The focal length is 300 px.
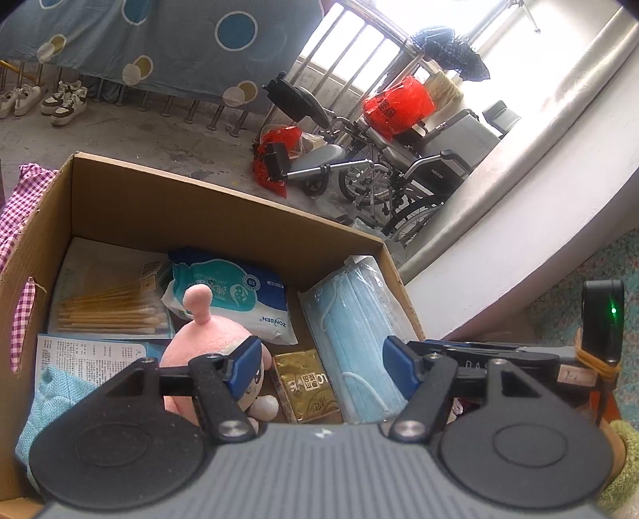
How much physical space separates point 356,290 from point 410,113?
1167 mm

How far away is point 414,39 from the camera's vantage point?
1086 millimetres

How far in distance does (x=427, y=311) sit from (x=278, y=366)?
3.111 feet

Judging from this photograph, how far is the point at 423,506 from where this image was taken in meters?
0.035

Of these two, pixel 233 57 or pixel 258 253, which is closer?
pixel 258 253

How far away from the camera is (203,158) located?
136.2 cm

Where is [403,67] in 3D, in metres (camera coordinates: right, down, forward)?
(0.495, -1.210, 1.419)

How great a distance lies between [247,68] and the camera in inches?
50.12

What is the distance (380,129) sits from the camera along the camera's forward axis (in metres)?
1.240

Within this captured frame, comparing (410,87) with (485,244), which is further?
(410,87)

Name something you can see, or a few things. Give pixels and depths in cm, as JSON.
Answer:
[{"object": "mask pack", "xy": [352, 319], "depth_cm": 34.9}, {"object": "plush toy", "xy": [200, 339], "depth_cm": 20.4}]

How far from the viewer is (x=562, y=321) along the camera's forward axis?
105.3cm

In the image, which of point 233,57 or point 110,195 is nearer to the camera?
point 110,195

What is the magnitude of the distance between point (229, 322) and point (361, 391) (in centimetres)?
16.3

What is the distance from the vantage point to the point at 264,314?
30.4 centimetres

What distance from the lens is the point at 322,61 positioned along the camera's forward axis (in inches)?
54.95

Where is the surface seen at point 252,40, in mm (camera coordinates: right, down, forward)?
(-346, -1173, 1149)

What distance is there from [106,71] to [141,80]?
226 mm
